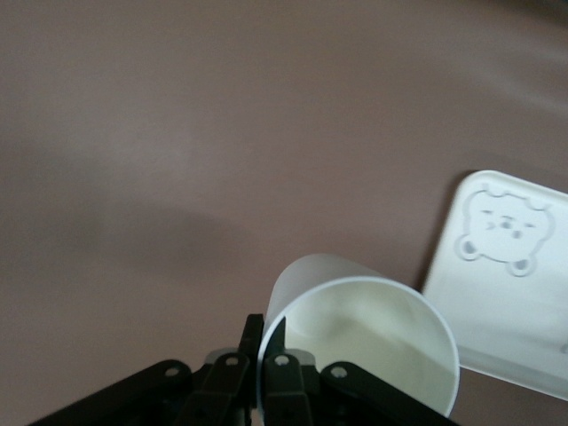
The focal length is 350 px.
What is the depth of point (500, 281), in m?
0.393
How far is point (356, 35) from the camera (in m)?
0.386
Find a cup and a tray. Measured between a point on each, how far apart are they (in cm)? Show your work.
Cup: at (355, 336), depth ≈ 19.5 cm
Tray: at (532, 319), depth ≈ 39.5 cm
Gap across the image ≈ 25.1 cm
Depth gap = 39.5 - 19.5 = 20.0 cm
Distance = √(gap across the image² + depth gap²) = √(25.1² + 20.0²) = 32.1 cm
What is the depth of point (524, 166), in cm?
38.9
